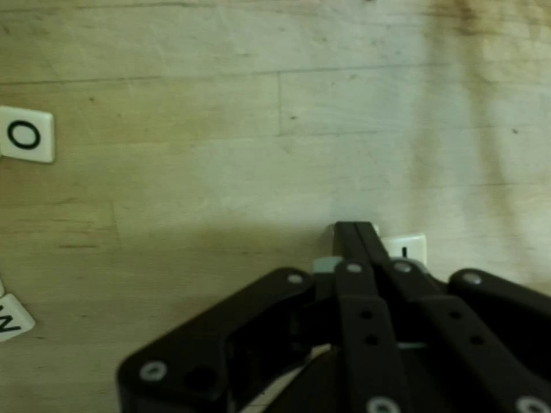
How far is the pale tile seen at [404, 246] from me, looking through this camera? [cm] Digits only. 17.7
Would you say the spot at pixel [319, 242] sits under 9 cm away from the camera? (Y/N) N
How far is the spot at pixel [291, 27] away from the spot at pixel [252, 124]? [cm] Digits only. 3.6
